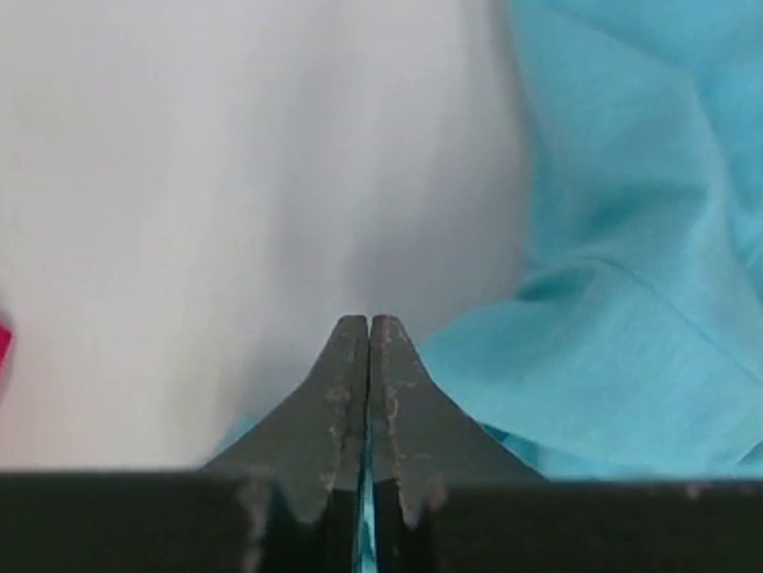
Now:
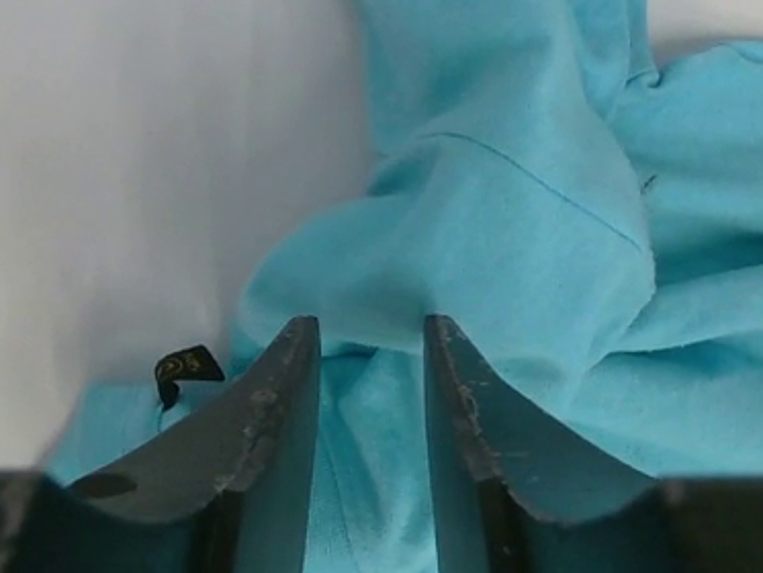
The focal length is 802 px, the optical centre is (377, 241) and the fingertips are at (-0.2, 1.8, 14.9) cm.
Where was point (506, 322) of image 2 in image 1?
[632, 433]
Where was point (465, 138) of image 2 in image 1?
[619, 266]
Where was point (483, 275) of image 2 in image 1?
[619, 388]
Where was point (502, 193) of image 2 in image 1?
[645, 319]
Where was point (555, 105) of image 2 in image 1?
[702, 247]
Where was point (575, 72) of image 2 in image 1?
[724, 220]
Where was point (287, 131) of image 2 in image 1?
[455, 233]
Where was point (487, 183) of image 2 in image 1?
[634, 308]
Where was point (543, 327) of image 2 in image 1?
[665, 444]
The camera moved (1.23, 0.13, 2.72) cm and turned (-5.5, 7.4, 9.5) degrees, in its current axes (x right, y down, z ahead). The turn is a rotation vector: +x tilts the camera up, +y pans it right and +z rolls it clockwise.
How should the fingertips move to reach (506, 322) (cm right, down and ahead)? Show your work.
Same point in image 1: (632, 433)
Lens distortion: small
Without the rotation = (632, 433) rotated by (5.5, -7.4, -9.5) degrees = (540, 315)
Shift in x = 540 - 506 = 34 px
Pixels from centre = 540 - 377 = 163 px
Depth = (focal length * move right - pixels from centre * move ahead) / shift = (802 * 1.23 - 163 * 2.72) / 34 = (986.46 - 443.36) / 34 = 543.1 / 34 = 16.0 cm
Right of the camera = (x - centre x) * depth / focal length = (506 - 377) * 16.0 / 802 = 2.6 cm
Down from the camera = (y - centre y) * depth / focal length = (322 - 241) * 16.0 / 802 = 1.6 cm
Offset = (right, down, depth) - fingertips = (2.6, 1.6, 16.0) - (-0.2, 1.8, 14.9) = (2.8, -0.2, 1.1) cm
Between the fingers? maybe
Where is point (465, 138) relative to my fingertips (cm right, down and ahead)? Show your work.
Same point in image 1: (619, 266)
Lens distortion: small
Without the rotation = (619, 266) rotated by (5.5, -7.4, -9.5) degrees = (505, 159)
Shift in x = 505 - 465 = 40 px
Pixels from centre = 505 - 377 = 128 px
Depth = (focal length * move right - pixels from centre * move ahead) / shift = (802 * 1.23 - 128 * 2.72) / 40 = (986.46 - 348.16) / 40 = 638.3 / 40 = 16.0 cm
Right of the camera = (x - centre x) * depth / focal length = (465 - 377) * 16.0 / 802 = 1.8 cm
Down from the camera = (y - centre y) * depth / focal length = (138 - 241) * 16.0 / 802 = -2.1 cm
Offset = (right, down, depth) - fingertips = (1.8, -2.1, 16.0) - (-0.2, 1.8, 14.9) = (2.0, -3.9, 1.1) cm
Between the fingers? no
